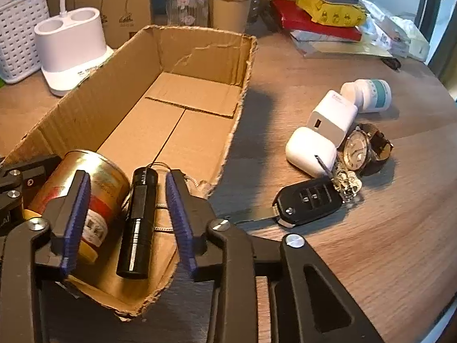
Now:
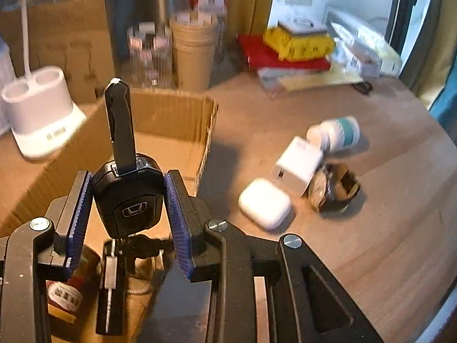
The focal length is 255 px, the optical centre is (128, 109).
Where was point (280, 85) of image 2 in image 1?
[313, 48]
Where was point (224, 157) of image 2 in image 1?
[261, 103]
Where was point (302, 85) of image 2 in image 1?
[334, 50]
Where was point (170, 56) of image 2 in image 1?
[207, 5]
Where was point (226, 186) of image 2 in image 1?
[262, 130]
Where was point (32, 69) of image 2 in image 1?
[68, 9]
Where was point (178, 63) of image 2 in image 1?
[214, 12]
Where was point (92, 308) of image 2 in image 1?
[114, 247]
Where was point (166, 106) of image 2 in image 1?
[204, 44]
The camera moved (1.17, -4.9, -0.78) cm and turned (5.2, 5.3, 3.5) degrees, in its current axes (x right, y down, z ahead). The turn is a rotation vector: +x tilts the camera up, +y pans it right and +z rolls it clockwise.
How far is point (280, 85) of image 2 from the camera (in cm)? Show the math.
Same point in image 1: (313, 48)
Lens distortion: too large to triangulate
Depth by eye ≈ 38.8 cm
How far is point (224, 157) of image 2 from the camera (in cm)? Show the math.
Same point in image 1: (261, 103)
Lens distortion: too large to triangulate
Depth by eye ≈ 29.0 cm
